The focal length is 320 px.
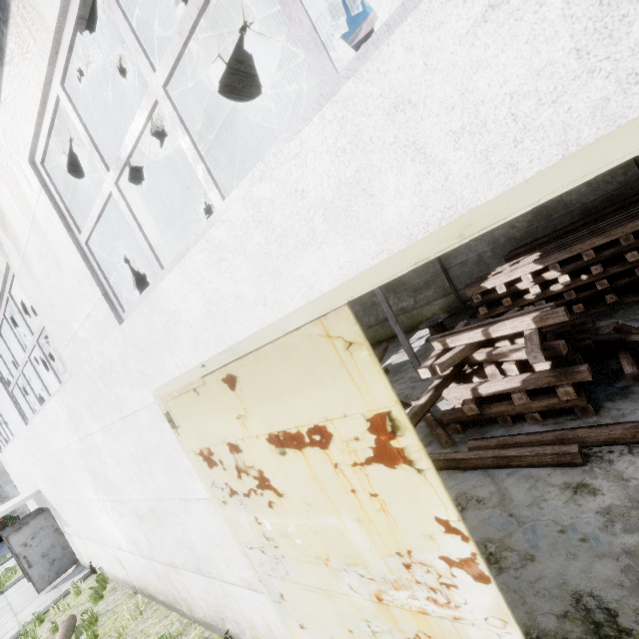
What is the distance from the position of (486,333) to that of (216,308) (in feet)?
19.9

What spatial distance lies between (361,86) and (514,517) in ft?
18.2

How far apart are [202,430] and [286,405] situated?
1.37m

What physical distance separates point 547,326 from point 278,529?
10396 millimetres

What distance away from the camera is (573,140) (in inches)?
46.1

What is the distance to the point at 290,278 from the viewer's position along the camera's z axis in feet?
6.86

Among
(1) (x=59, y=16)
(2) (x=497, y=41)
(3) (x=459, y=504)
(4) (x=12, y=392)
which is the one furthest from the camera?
(4) (x=12, y=392)

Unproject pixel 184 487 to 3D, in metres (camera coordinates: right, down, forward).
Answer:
(-1.75, 2.18, 4.14)

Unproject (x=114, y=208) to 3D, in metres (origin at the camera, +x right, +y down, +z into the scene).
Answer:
(-4.71, -2.56, 7.34)

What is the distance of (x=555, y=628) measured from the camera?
318 centimetres

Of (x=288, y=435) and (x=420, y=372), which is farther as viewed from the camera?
(x=420, y=372)

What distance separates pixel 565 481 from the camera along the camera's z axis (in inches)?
183

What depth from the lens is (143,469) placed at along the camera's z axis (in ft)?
15.6

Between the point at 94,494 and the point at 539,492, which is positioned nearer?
the point at 539,492

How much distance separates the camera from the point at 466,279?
54.6ft

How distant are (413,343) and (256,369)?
1477 centimetres

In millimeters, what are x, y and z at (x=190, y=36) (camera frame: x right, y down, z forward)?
(-813, -1781, 2010)

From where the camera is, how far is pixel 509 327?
6.43m

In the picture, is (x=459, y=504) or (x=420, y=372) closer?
(x=459, y=504)

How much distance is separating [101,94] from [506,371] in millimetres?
8311

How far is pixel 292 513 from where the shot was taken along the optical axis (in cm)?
290

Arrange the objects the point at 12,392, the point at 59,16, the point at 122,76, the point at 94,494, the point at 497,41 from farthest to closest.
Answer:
the point at 12,392
the point at 94,494
the point at 122,76
the point at 59,16
the point at 497,41

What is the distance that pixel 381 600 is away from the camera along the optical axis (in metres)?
2.60
